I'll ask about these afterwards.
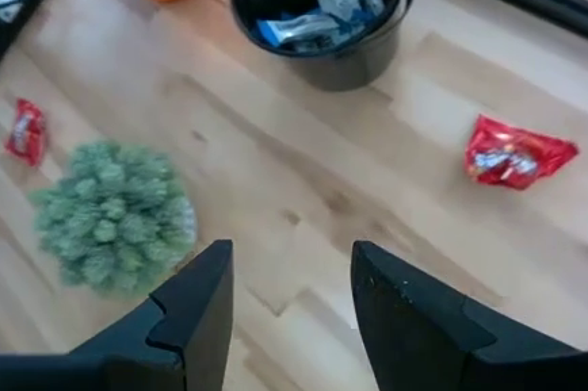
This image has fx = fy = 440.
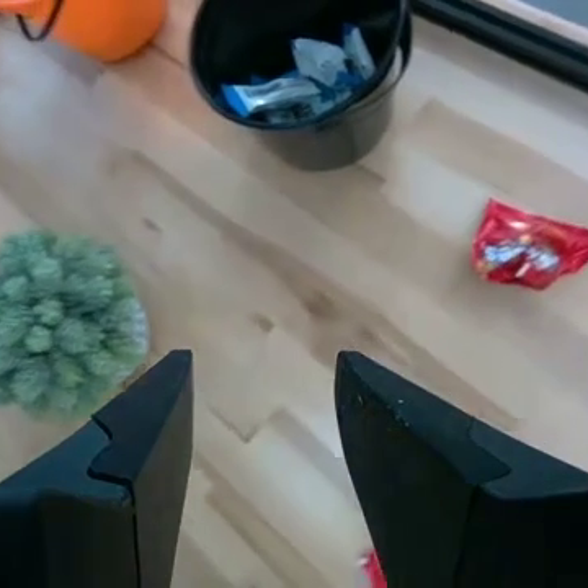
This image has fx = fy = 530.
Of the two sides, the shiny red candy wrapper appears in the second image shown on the right.
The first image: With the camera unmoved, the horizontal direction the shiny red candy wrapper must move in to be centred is left.
